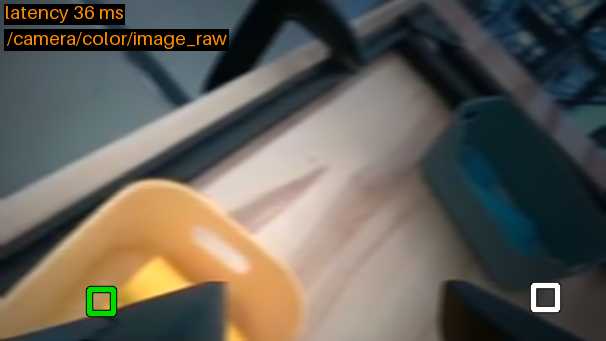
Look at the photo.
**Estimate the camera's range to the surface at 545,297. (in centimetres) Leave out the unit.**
46.9

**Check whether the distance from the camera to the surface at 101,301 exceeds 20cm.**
Yep.

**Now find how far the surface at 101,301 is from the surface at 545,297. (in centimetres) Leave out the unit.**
36.1

